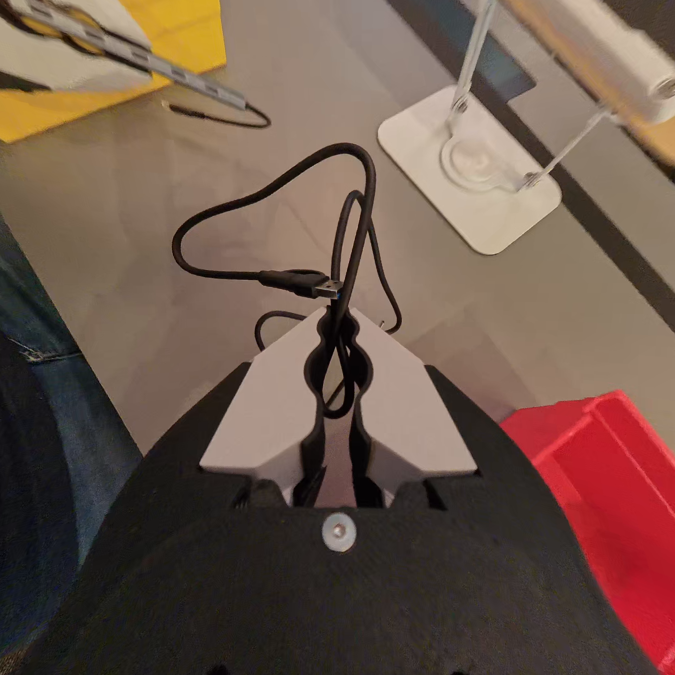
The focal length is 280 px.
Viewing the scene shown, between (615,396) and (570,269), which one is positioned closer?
(615,396)

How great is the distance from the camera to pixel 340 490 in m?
0.269

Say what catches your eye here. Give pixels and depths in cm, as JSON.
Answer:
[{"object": "grey table", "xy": [109, 226], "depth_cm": 29.9}, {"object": "red bin", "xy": [602, 475], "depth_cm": 25.6}]

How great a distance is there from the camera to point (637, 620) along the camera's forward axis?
0.810 feet

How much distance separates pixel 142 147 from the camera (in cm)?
32.4

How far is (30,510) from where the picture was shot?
0.248 meters

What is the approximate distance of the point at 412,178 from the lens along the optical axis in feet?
1.173

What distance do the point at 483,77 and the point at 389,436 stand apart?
572mm

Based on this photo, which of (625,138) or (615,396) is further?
(625,138)

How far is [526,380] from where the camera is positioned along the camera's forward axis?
318mm

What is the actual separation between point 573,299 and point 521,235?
0.332 ft

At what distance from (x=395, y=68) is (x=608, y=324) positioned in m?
0.444

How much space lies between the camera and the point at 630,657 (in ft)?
0.133

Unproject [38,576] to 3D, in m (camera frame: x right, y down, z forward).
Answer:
(-0.264, 0.210, 0.249)

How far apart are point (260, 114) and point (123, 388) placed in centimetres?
34.7

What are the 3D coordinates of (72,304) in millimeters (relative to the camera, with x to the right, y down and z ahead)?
(-258, -32, 276)

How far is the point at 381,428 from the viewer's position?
0.239ft

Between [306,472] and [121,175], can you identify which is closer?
[306,472]
